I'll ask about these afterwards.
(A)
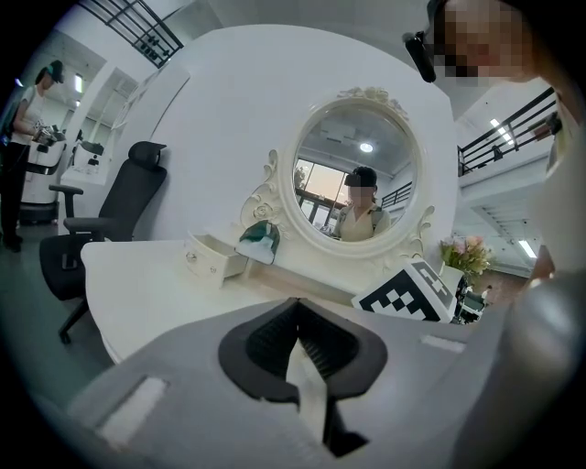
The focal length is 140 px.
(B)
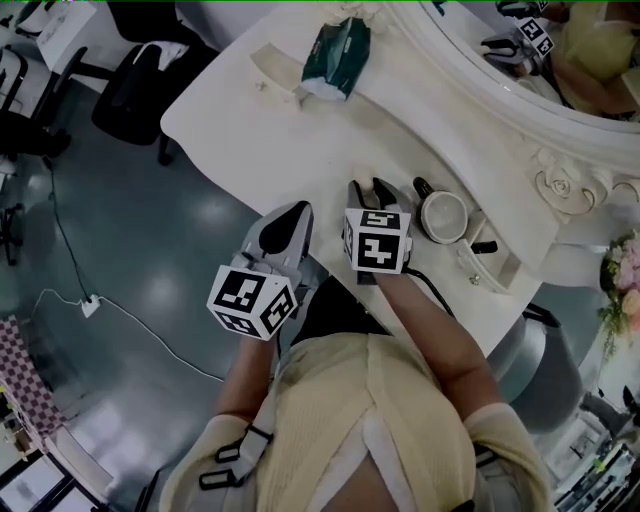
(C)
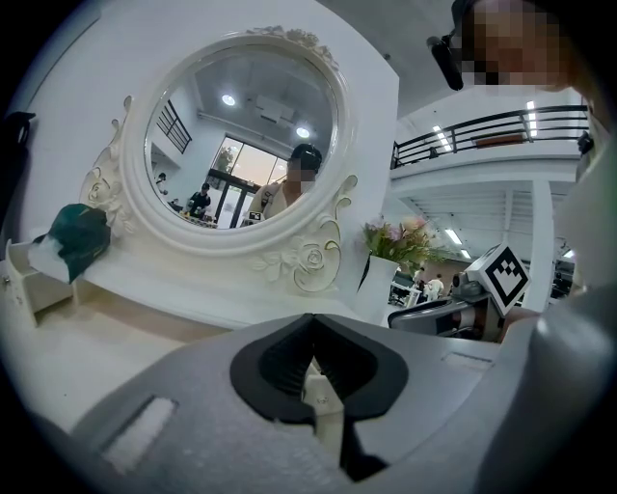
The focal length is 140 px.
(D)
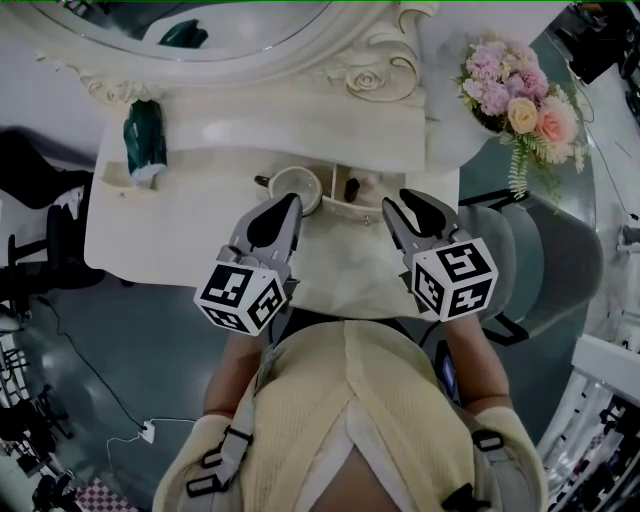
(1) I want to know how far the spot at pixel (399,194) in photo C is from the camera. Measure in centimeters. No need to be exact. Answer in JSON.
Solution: {"answer_cm": 256}
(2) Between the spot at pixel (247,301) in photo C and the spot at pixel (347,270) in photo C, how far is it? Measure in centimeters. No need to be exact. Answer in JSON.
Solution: {"answer_cm": 27}
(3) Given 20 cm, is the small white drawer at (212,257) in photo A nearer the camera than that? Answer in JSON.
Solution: {"answer": false}
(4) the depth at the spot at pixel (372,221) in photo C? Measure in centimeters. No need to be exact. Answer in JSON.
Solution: {"answer_cm": 31}
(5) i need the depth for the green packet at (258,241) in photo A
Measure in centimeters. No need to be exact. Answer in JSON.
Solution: {"answer_cm": 28}
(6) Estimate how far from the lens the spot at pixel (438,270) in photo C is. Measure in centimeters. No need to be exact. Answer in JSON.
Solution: {"answer_cm": 360}
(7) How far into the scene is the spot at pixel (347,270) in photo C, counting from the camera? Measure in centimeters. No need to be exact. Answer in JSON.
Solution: {"answer_cm": 40}
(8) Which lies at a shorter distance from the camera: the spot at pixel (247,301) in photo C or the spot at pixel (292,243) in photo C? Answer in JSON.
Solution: {"answer": "spot at pixel (247,301) in photo C"}
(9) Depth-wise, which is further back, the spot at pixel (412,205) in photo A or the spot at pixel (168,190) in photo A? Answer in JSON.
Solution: {"answer": "spot at pixel (168,190) in photo A"}
